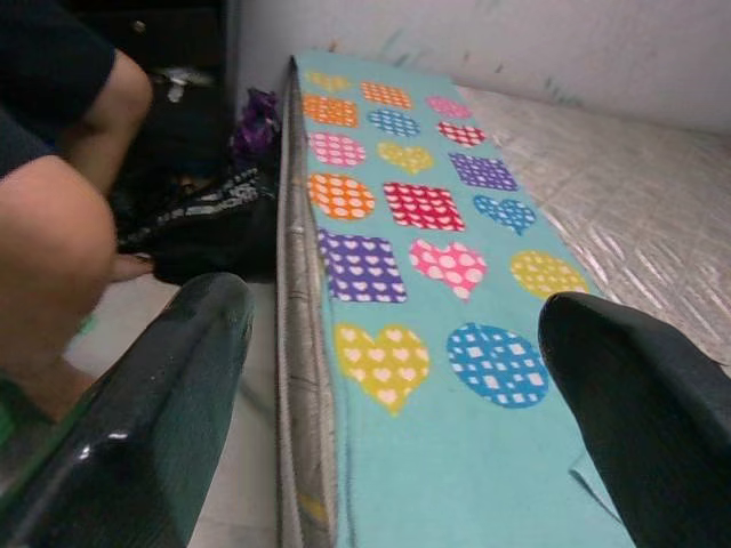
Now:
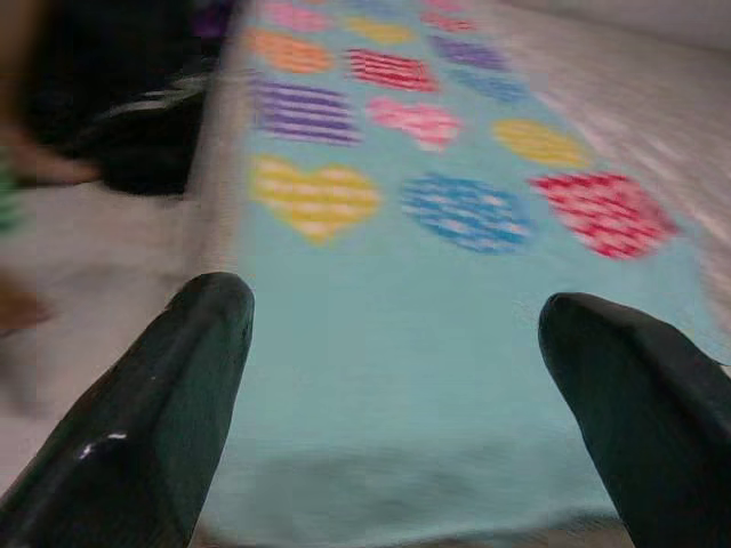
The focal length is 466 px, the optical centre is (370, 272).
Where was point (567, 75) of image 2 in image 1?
[568, 188]
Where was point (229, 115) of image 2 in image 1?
[303, 273]
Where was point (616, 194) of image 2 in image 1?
hidden
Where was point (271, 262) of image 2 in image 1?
[364, 435]
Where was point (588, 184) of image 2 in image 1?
hidden
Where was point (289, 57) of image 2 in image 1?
[342, 203]
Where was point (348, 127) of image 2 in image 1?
[399, 280]
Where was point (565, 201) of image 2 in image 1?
hidden
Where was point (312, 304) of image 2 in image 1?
[398, 474]
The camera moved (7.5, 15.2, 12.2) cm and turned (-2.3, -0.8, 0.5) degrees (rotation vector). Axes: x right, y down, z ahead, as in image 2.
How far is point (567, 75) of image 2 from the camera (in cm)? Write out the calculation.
Match in image 1: (568, 188)
Lens distortion: small
Without the rotation = (568, 188) rotated by (2.3, 0.8, -0.5) degrees = (577, 166)
Parallax in y = 166 − 75 = 91 px
Pixels from centre = 166 − 272 = -106 px
Depth = (focal length × move down − pixels from centre × move ahead) / parallax = (466 × 15.2 − (-106) × 12.2) / 91 = (7083.2 − (-1293.2)) / 91 = 8376.4 / 91 = 92.0 cm
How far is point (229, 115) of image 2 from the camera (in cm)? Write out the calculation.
Match in image 1: (303, 273)
Lens distortion: small
Without the rotation = (303, 273) rotated by (2.3, 0.8, -0.5) degrees = (310, 255)
Parallax in y = 255 − 115 = 140 px
Pixels from centre = 255 − 272 = -17 px
Depth = (focal length × move down − pixels from centre × move ahead) / parallax = (466 × 15.2 − (-17) × 12.2) / 140 = (7083.2 − (-207.4)) / 140 = 7290.6 / 140 = 52.1 cm
